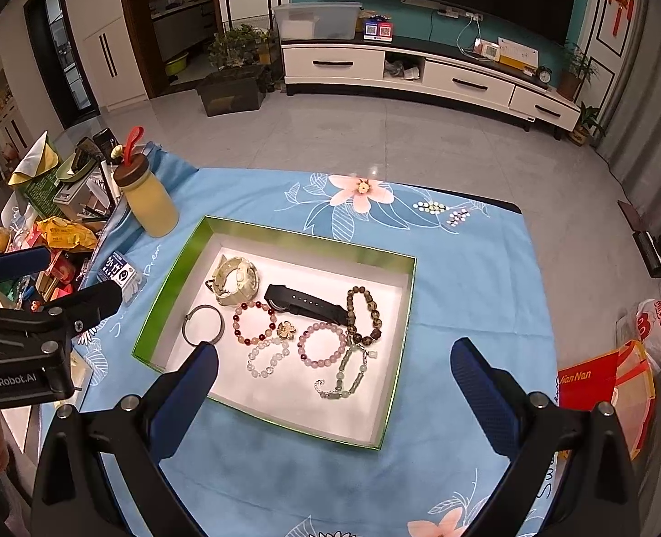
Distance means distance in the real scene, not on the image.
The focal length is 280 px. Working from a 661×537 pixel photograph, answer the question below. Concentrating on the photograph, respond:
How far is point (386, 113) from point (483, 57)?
82.8 centimetres

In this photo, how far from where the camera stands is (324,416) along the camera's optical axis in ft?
0.934

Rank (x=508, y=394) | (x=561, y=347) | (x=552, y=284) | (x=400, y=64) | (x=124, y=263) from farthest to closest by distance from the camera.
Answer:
(x=400, y=64) > (x=552, y=284) > (x=561, y=347) > (x=124, y=263) > (x=508, y=394)

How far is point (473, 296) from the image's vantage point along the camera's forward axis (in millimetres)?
356

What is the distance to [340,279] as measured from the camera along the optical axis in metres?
0.372

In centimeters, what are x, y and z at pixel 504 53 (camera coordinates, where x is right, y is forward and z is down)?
(116.1, 117.7, -143.9)

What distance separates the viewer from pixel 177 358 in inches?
12.45

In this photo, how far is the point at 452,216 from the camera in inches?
17.19

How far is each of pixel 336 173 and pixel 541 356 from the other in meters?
1.066

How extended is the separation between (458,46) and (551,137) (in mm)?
982

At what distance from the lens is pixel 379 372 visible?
1.009 feet

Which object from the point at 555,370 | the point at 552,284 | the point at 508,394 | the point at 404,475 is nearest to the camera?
the point at 508,394

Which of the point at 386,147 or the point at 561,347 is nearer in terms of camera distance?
the point at 561,347

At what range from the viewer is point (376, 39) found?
1205mm

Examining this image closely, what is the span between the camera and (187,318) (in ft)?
1.124

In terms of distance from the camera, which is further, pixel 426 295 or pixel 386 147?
pixel 386 147

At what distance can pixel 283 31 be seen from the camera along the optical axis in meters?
1.175

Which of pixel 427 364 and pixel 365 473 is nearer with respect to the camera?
pixel 365 473

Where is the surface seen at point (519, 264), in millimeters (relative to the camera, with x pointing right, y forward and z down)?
(306, 381, -5)

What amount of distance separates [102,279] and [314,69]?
1624mm

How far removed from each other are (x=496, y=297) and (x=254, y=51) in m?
1.930

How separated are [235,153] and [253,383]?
1258 mm

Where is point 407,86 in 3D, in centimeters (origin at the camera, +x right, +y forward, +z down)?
(46.3, 140.6, -110.7)
